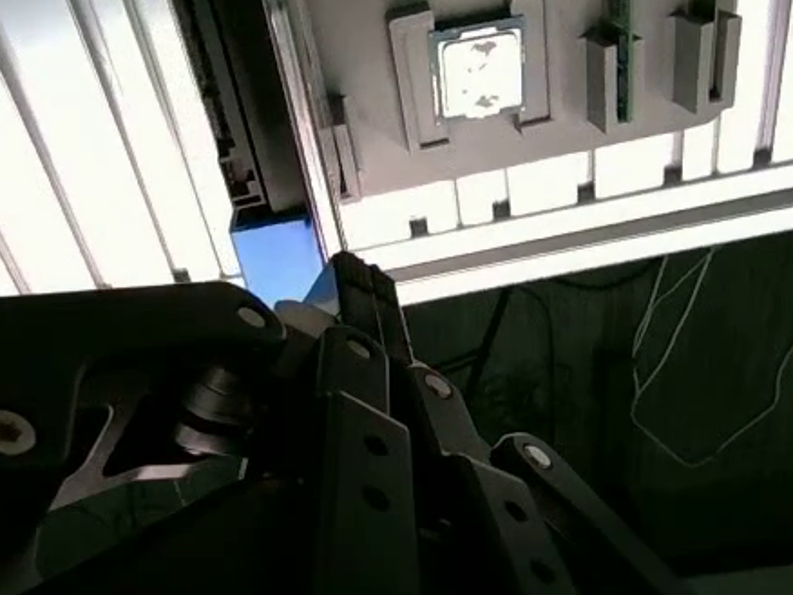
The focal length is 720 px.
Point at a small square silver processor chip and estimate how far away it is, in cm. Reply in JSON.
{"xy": [478, 60], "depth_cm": 28.4}
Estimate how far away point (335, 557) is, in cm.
7.2
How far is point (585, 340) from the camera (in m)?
1.395
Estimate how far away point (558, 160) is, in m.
0.328
